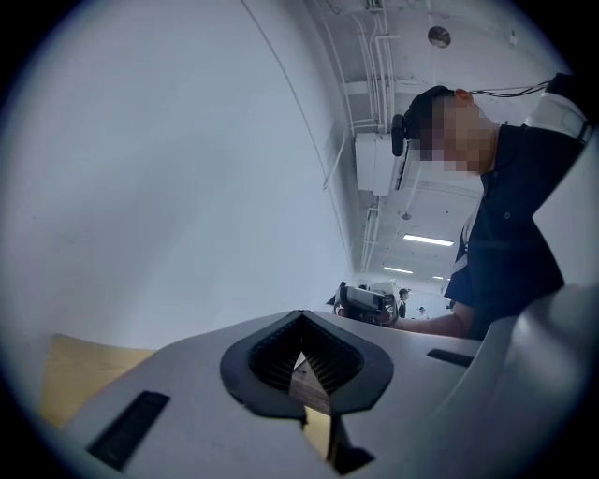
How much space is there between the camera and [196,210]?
35.9 centimetres

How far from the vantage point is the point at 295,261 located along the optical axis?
856 millimetres

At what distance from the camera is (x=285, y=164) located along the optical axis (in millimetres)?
677

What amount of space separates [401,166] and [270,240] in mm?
2206

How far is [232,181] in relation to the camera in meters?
0.443

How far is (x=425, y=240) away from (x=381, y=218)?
5.328ft

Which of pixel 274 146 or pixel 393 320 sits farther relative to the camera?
pixel 274 146

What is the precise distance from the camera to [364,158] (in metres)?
1.809

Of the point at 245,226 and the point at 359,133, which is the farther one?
the point at 359,133

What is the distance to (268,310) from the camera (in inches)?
27.12

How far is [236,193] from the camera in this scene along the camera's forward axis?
1.523ft

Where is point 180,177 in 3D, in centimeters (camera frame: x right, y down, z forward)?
(-33.7, -17.4, 30.7)

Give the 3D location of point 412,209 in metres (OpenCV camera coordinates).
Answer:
(2.444, -0.660, 2.579)

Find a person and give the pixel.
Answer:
[505, 252]

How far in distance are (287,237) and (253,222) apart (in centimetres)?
25.6

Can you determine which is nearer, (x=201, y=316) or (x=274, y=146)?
(x=201, y=316)

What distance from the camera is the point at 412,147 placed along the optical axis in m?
1.380

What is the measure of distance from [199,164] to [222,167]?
2.99 inches
